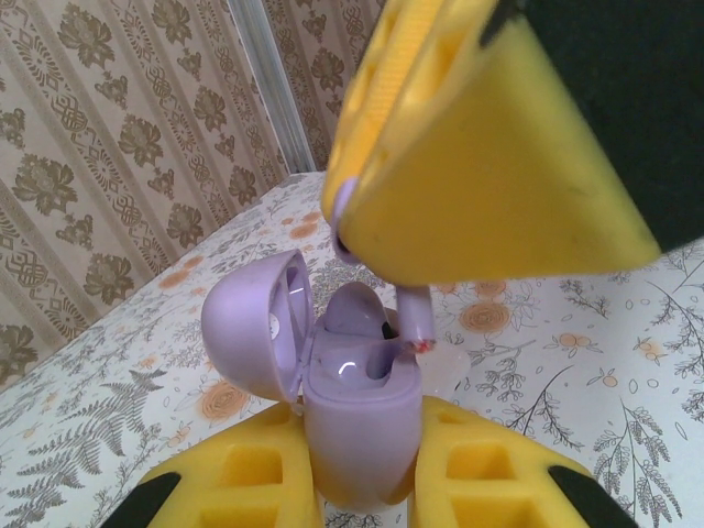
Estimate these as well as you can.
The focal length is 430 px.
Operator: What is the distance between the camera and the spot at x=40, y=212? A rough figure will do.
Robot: It's about 50 centimetres away.
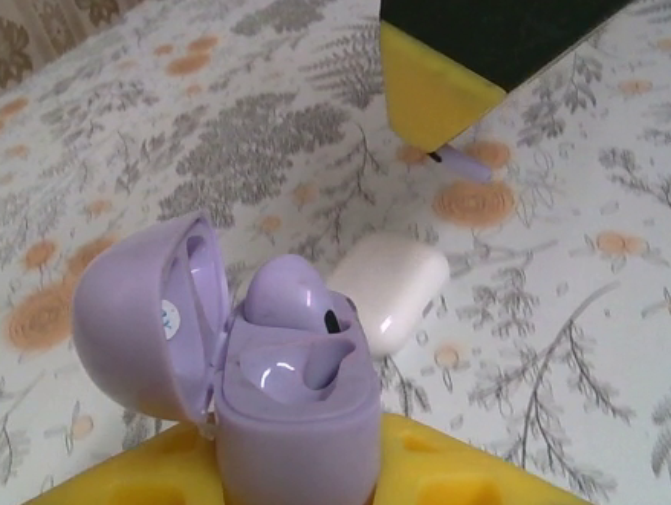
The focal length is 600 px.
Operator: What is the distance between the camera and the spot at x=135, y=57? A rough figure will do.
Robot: It's about 53 centimetres away.
